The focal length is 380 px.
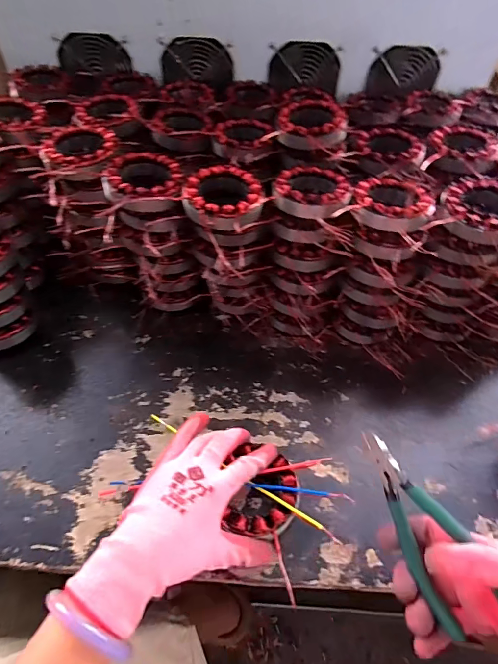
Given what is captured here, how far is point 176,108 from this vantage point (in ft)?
1.76

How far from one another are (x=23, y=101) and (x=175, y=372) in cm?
42.2

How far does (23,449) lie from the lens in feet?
1.33

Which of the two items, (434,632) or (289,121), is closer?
(434,632)

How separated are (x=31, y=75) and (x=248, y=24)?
0.34 m

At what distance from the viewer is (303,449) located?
0.42 m

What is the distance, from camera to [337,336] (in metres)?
0.52

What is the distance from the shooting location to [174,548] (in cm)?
28.0

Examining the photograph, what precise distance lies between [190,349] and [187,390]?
63mm

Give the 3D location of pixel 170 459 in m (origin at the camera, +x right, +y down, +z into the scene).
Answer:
(-0.069, 0.113, 0.337)

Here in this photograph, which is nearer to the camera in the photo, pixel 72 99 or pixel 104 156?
pixel 104 156

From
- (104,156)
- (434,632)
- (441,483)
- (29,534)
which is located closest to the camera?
(434,632)

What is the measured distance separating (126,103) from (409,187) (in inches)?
15.43

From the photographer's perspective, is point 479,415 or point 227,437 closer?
point 227,437

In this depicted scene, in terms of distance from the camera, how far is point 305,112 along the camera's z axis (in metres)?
0.49

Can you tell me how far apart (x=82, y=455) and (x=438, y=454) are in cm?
38.5

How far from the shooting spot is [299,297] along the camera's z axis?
446 mm

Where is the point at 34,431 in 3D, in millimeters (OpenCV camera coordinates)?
(-236, 109, 419)

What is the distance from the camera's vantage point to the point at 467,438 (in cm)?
43.3

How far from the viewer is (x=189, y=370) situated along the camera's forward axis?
19.04 inches

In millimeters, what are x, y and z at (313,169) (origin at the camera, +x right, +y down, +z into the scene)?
(77, -192, 451)

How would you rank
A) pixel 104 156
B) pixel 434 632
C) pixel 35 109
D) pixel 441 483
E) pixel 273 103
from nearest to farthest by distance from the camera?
pixel 434 632
pixel 441 483
pixel 104 156
pixel 35 109
pixel 273 103

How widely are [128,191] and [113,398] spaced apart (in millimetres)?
237
